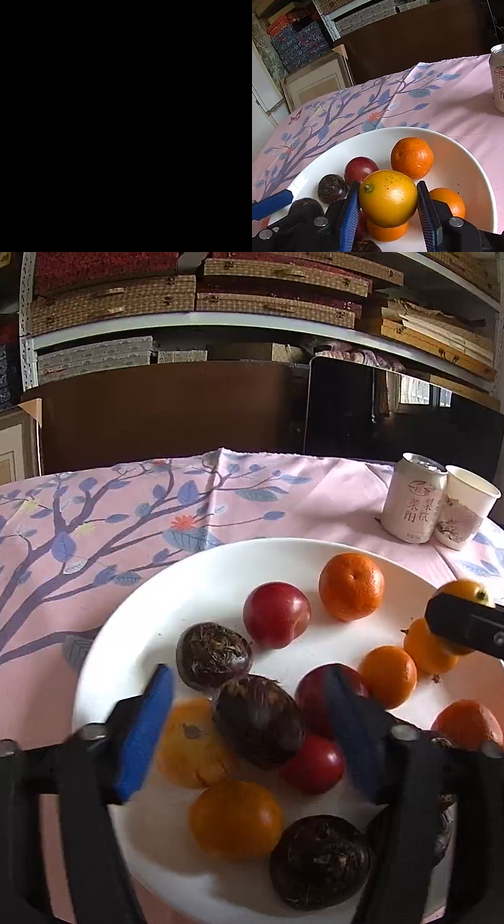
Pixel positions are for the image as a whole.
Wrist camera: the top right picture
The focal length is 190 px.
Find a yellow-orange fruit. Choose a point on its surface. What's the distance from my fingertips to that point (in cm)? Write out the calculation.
Where the fingertips would meet: pixel (391, 190), depth ~ 12.9 cm
Yellow-orange fruit: pixel (388, 198), depth ~ 9.9 cm
Ahead = object depth - fingertip depth = 9.9 - 12.9 = -3.0 cm
Right of the fingertips ~ -0.2 cm
Down from the fingertips ~ -0.4 cm
Distance = sqrt(ahead**2 + right**2 + down**2) = sqrt((-3.0)**2 + (-0.2)**2 + (-0.4)**2) = 3.0 cm
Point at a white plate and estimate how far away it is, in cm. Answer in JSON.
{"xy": [465, 162], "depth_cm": 17.0}
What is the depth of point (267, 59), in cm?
120.4
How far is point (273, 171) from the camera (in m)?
0.370
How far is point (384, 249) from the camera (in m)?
0.158
